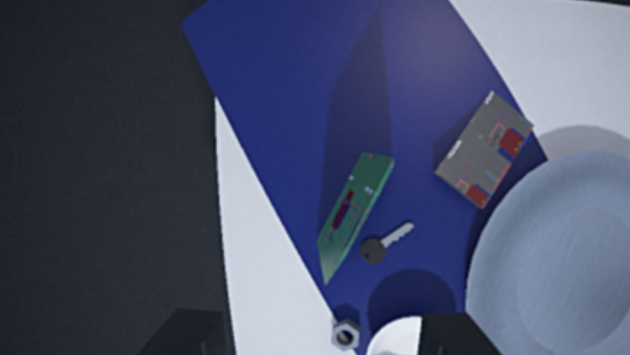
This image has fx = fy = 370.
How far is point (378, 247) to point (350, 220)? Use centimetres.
8.7 cm
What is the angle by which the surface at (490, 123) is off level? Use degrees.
11 degrees
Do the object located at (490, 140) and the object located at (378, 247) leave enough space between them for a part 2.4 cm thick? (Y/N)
Y
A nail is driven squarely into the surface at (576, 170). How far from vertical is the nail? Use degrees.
15 degrees
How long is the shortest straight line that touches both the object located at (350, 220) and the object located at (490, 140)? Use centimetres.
3.7 cm
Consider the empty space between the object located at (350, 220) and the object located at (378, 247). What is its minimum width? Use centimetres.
0.9 cm
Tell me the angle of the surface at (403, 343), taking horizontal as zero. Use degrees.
0 degrees
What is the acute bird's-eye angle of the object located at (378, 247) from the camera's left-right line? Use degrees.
43 degrees
